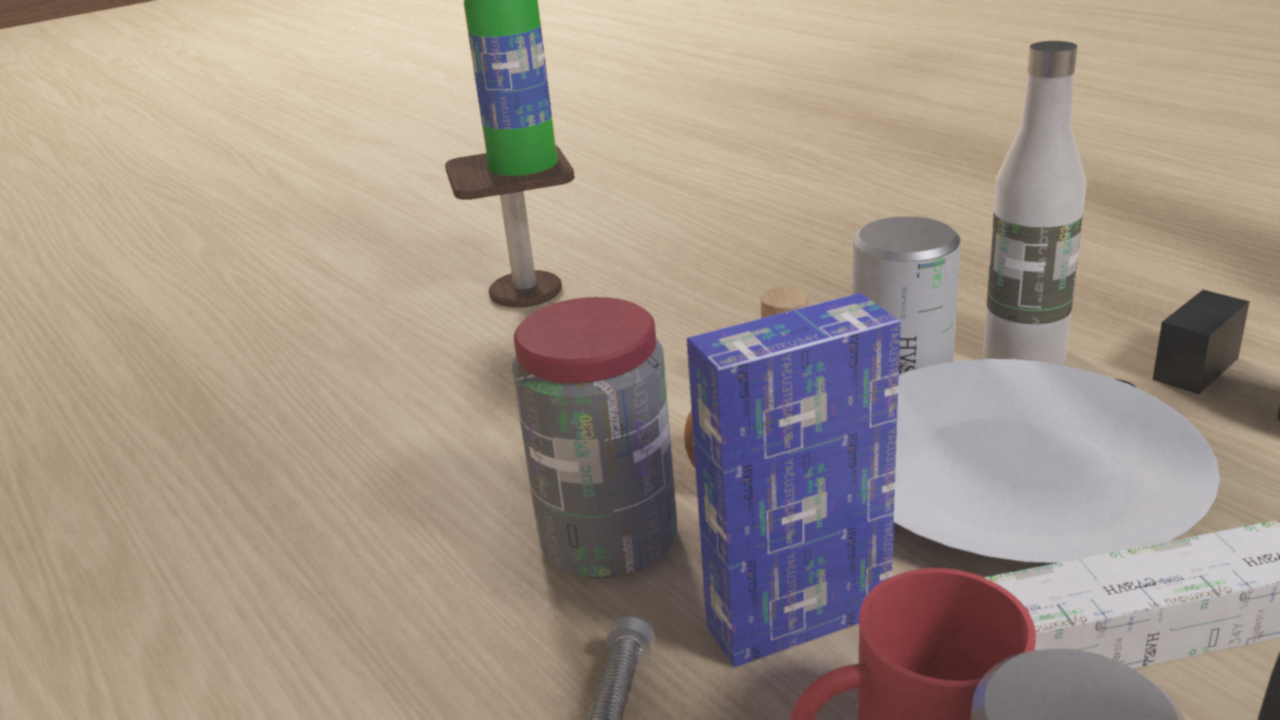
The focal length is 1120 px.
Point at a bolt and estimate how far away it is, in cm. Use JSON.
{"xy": [621, 666], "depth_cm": 56.7}
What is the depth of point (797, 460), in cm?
53.9
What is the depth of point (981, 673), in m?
0.524
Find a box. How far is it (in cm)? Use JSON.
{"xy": [794, 471], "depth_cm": 54.1}
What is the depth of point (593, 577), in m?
0.657
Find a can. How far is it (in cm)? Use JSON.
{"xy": [912, 283], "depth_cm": 76.7}
